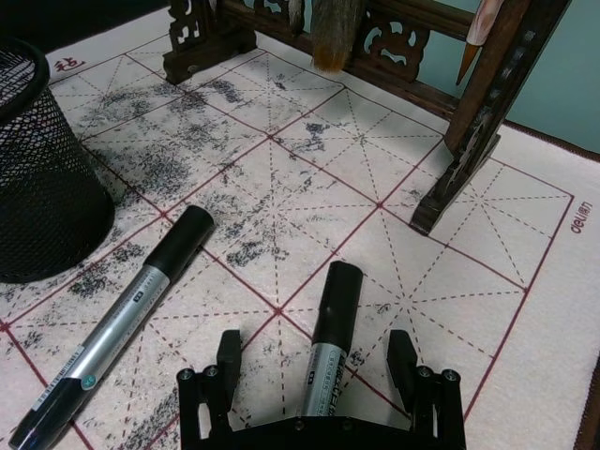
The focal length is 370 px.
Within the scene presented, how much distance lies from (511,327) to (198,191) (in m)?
0.208

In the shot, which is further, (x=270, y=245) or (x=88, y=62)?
(x=88, y=62)

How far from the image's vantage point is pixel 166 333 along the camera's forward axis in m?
0.193

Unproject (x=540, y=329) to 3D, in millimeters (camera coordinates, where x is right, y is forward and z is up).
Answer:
(132, 198, -57)

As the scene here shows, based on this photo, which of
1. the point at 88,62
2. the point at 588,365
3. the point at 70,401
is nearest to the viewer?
the point at 70,401

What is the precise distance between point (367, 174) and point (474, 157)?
72mm

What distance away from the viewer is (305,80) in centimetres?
34.5

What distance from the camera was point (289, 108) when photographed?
1.037ft

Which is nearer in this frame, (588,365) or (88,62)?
(588,365)

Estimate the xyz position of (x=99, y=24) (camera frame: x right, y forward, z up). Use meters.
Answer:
(-0.219, 0.405, 0.222)

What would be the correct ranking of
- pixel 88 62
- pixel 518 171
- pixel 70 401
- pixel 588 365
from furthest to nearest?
pixel 88 62
pixel 518 171
pixel 588 365
pixel 70 401

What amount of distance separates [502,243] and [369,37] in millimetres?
159

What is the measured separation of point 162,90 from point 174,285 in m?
0.201

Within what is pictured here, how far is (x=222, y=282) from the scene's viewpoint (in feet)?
0.698

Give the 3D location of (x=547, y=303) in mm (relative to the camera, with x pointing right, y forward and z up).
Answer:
(142, 208, -44)

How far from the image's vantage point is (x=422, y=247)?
0.757 feet

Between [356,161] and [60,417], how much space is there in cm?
23.0

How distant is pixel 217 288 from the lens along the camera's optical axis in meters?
0.210

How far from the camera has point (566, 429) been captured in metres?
0.168

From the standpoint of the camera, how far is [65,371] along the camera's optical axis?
16.5 cm

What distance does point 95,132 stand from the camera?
29.0 centimetres

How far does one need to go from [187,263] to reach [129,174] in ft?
0.297

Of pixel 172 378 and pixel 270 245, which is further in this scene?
pixel 270 245
